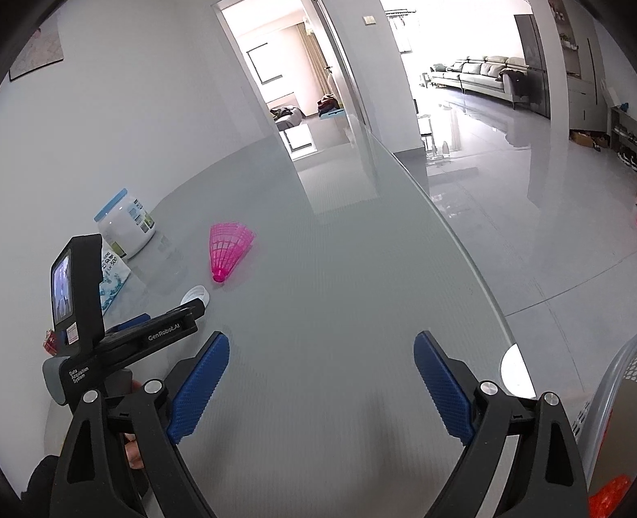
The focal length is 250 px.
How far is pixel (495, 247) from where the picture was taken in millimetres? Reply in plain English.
I'd say 1067 mm.
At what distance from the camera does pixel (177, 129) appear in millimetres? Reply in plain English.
Looks like 1190 mm.
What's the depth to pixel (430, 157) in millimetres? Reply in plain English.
The depth is 1983 mm.
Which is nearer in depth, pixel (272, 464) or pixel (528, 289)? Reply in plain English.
Pixel (272, 464) sits closer.
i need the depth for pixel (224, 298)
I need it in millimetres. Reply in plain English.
Maybe 269 mm.
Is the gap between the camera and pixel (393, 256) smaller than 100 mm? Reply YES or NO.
NO
